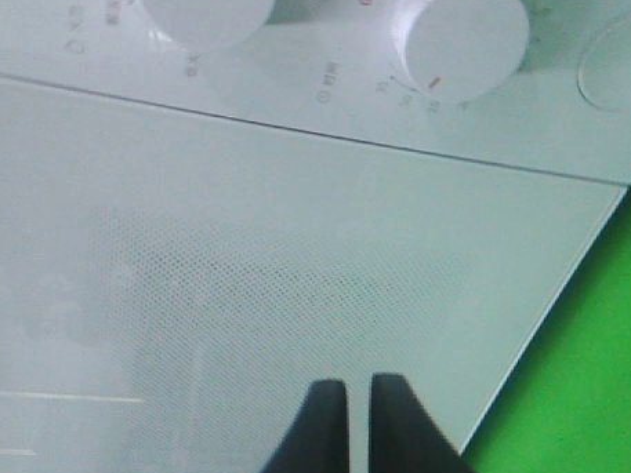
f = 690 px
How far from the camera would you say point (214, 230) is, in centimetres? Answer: I'd say 25.5 cm.
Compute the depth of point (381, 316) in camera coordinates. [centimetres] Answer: The depth is 28.8 cm.
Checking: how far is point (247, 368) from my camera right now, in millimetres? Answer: Estimated at 304 mm.
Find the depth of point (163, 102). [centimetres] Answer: Roughly 22.0 cm.
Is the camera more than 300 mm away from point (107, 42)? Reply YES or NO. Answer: NO.
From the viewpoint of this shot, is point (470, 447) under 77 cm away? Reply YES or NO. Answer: YES.
